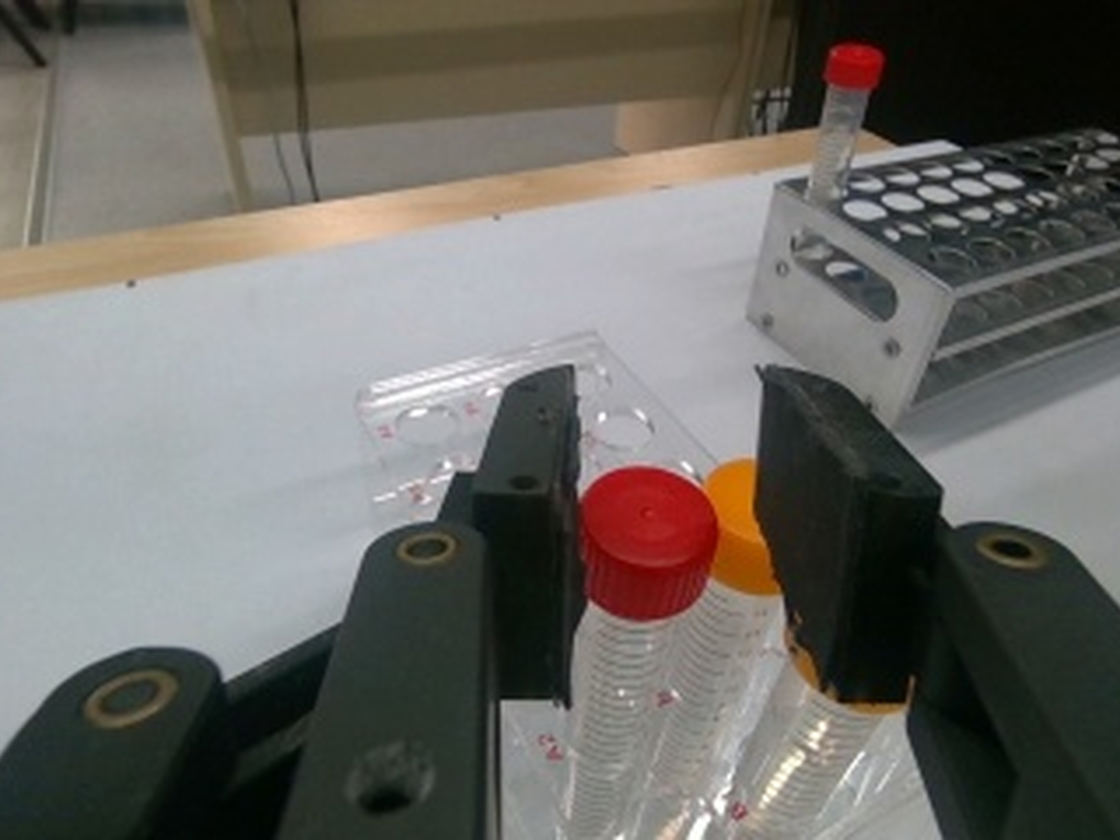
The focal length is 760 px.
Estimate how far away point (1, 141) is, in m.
2.19
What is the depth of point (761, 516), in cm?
10.2
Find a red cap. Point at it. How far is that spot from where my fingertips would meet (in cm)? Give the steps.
Where the fingertips would meet: pixel (658, 433), depth ≈ 11.2 cm
Red cap: pixel (645, 512), depth ≈ 9.5 cm
Ahead = object depth - fingertip depth = 9.5 - 11.2 = -1.7 cm
Right of the fingertips ≈ -0.3 cm
Down from the fingertips ≈ 1.0 cm
Distance = √(ahead² + right² + down²) = √((-1.7)² + (-0.3)² + 1.0²) = 2.0 cm
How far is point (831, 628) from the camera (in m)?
0.08
